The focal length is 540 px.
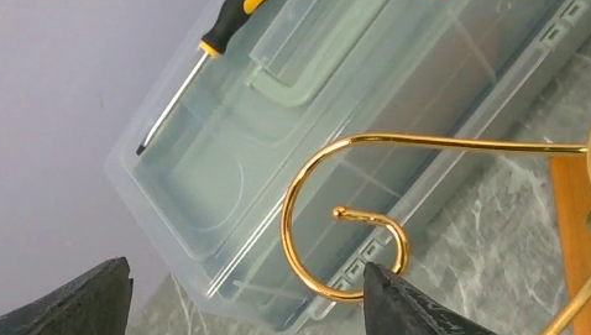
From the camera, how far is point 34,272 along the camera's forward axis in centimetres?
56.2

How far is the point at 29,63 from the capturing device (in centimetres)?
43.2

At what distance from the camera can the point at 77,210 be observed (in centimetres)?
54.7

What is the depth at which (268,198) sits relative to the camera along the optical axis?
0.36 meters

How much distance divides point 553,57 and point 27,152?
44.6 cm

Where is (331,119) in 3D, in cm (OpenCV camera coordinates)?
(2.3, -3.1, 35.5)

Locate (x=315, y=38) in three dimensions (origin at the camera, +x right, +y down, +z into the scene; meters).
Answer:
(0.013, -0.087, 0.376)

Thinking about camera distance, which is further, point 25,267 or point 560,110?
point 25,267

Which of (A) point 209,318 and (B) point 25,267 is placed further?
(A) point 209,318

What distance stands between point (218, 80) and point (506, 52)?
0.686 feet

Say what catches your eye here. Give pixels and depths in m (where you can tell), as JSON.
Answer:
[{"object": "screwdriver", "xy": [220, 27], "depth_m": 0.408}, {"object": "clear plastic box", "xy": [324, 94]}]

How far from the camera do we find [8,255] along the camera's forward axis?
529 mm

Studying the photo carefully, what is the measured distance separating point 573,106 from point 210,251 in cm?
33.6

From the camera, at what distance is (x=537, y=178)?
0.48m

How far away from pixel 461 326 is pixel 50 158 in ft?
1.56

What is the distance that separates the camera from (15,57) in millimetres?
423

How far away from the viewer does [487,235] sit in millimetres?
484

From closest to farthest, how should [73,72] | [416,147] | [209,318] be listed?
[416,147]
[73,72]
[209,318]
